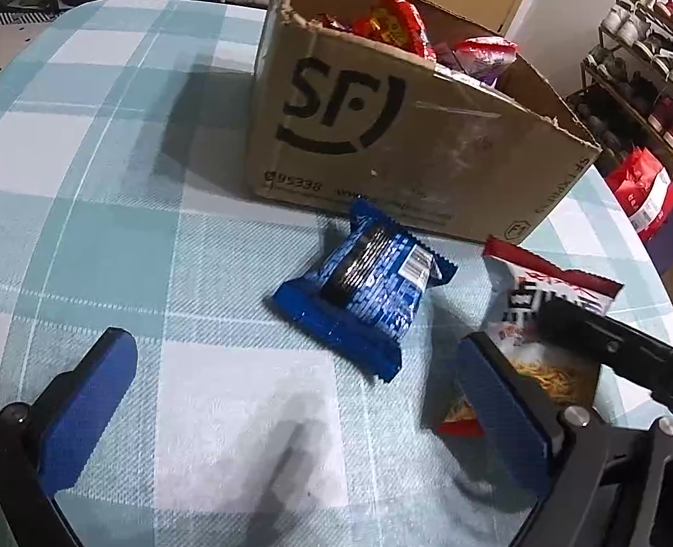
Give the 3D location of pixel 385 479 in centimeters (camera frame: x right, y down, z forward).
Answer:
(2.8, 10.9, 18.0)

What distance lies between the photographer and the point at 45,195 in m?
0.19

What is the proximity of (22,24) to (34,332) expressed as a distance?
6.651 ft

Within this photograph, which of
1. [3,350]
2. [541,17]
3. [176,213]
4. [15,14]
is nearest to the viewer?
[3,350]

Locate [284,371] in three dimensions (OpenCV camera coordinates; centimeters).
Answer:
(-2.6, 5.2, 19.6)

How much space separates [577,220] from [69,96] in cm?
55.4

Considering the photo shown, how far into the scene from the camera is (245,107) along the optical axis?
30.6 cm

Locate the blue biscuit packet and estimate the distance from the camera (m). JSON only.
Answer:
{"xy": [366, 295], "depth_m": 0.205}

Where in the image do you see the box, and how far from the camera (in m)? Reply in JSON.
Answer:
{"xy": [401, 142], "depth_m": 0.213}

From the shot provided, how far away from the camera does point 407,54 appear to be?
0.558ft

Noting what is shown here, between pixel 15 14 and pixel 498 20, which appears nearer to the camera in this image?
pixel 15 14

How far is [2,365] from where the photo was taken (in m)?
0.14

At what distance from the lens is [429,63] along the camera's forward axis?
174mm

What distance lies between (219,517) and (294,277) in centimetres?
14.2

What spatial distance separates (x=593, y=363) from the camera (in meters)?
0.18

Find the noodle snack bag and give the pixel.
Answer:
(523, 300)

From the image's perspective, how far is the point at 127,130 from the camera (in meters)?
0.25

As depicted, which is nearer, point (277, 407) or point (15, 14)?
point (277, 407)

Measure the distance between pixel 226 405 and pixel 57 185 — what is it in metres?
0.18

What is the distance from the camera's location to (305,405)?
0.622ft
